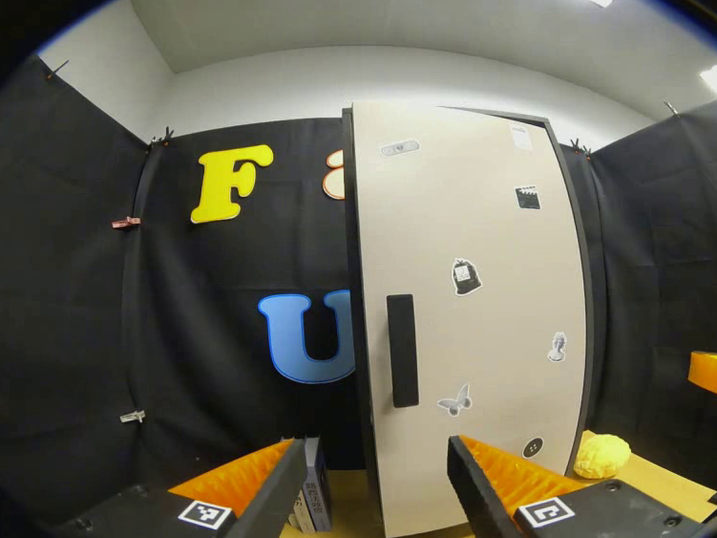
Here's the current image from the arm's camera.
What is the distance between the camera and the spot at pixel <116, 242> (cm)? 79.3 cm or so.
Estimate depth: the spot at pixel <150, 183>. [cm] 91.2 cm or so.
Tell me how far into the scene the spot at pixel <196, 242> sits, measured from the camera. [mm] About 902 mm.
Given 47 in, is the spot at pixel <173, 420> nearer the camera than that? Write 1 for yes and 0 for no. 1
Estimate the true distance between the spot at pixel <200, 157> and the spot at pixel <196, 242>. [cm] Approximately 38.2 cm.
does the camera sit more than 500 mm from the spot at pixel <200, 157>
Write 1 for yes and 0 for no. 1
